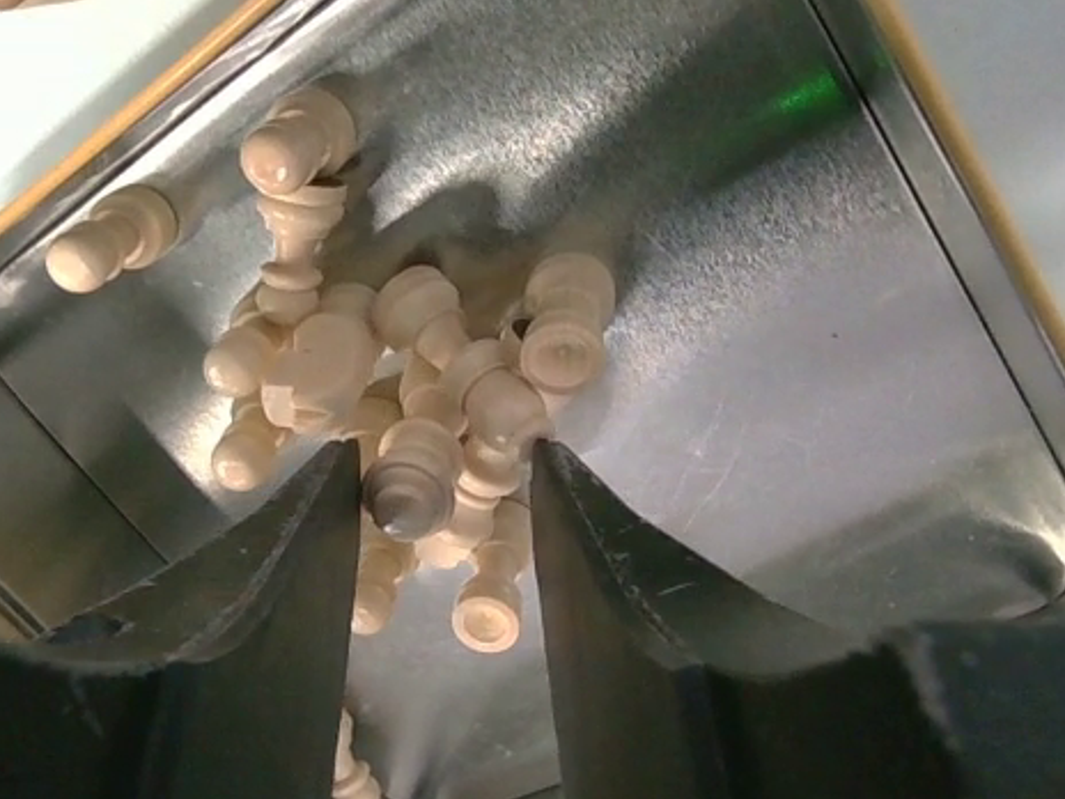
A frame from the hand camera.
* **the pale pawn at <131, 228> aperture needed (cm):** 1.3
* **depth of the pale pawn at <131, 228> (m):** 0.168
